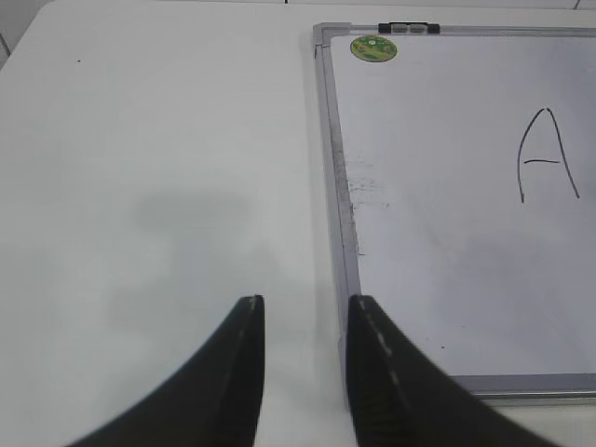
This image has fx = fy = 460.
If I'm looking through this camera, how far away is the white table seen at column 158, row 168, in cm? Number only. 42.0
